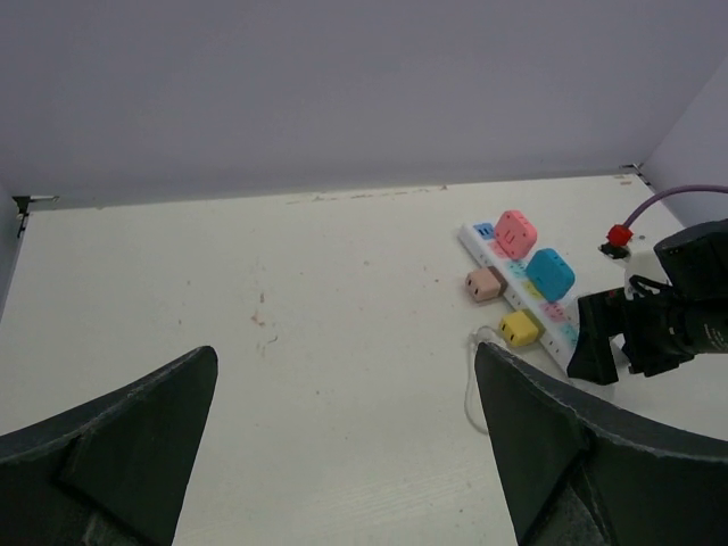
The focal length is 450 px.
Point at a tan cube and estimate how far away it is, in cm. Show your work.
Position in the image: (484, 283)
Endpoints: (467, 290), (502, 278)
Size in the image = √((502 − 467)² + (290 − 278)²) = 37 px
Real size ≈ 5.2 cm
Distance = focal length × real size ÷ size in the image = 450 × 5.2 ÷ 37 = 63.2 cm
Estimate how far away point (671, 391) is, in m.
0.60
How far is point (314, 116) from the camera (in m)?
0.69
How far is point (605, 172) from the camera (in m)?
0.95
